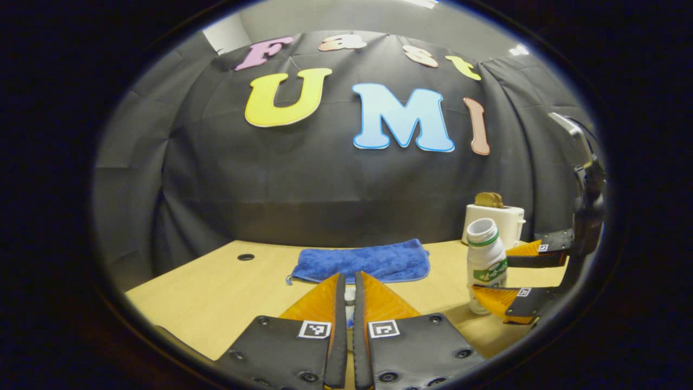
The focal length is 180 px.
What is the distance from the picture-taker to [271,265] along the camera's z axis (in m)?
0.452

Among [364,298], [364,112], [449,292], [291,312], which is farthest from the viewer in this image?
[364,112]

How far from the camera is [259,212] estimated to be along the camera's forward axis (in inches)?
23.45

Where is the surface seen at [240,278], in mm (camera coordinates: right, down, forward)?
(-287, 235, 346)

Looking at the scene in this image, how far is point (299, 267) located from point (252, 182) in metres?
0.393

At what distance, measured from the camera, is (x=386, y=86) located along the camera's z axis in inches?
22.51

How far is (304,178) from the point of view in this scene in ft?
1.933

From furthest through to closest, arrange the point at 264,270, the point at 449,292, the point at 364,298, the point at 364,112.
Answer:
1. the point at 364,112
2. the point at 264,270
3. the point at 449,292
4. the point at 364,298

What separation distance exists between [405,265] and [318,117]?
2.021ft

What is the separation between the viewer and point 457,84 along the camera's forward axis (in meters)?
0.566

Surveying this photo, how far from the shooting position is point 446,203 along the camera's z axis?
2.045ft

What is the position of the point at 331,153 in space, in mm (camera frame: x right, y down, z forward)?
(-66, -180, 585)

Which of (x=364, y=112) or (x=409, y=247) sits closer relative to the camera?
(x=409, y=247)

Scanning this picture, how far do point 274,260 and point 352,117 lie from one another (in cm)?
61.8

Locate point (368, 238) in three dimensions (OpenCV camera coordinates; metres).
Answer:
(0.068, 0.165, 0.632)

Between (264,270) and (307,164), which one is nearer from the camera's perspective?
(264,270)

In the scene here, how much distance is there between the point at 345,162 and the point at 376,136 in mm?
153

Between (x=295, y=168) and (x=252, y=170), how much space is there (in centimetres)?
17.4

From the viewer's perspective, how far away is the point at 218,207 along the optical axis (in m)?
0.572

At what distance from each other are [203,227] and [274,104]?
0.667m

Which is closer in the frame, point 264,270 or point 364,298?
point 364,298

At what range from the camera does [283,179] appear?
584 mm

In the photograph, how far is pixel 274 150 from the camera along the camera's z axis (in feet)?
1.861
